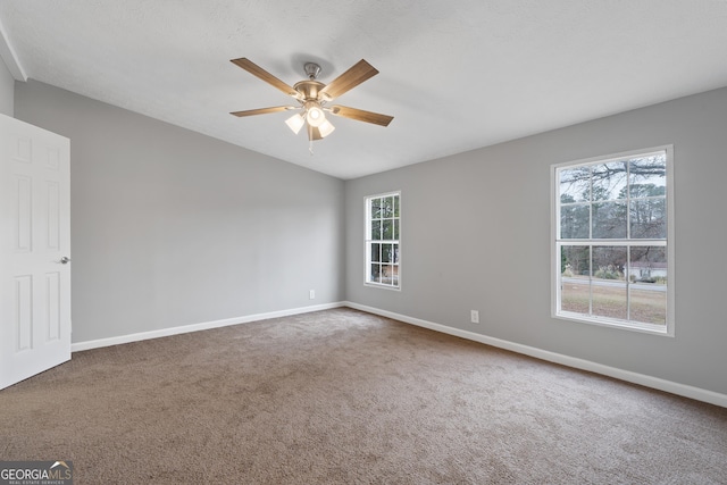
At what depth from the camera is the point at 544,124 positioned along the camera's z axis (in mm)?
3104

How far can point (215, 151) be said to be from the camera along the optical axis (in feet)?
14.5

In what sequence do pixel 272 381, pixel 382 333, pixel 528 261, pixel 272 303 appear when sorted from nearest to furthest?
pixel 272 381 < pixel 528 261 < pixel 382 333 < pixel 272 303

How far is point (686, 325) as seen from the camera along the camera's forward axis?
8.10 ft

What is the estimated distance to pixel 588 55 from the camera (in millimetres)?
2102

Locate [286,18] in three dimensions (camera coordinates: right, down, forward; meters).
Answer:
(-0.51, -1.47, 2.09)

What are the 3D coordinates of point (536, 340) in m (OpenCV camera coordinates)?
(1.81, 1.02, 3.32)

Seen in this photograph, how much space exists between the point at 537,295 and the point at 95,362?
14.8 feet

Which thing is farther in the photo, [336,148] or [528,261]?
[336,148]

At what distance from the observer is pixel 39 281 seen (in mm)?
2855

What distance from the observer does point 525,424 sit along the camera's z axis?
2102 millimetres

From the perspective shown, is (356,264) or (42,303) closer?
(42,303)

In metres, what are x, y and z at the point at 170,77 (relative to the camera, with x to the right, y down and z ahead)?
(-1.83, -1.56, 3.02)

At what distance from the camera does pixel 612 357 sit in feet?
9.27

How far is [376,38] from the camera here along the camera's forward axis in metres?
2.17

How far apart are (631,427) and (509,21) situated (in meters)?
2.68

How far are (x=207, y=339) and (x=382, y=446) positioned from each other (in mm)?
2874

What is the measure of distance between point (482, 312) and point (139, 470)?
3.38 metres

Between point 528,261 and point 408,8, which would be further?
point 528,261

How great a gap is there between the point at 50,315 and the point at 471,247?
4.40 meters

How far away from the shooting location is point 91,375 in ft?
9.31

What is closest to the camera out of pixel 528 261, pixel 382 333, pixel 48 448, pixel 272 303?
pixel 48 448

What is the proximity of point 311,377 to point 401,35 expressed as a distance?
2.77 metres
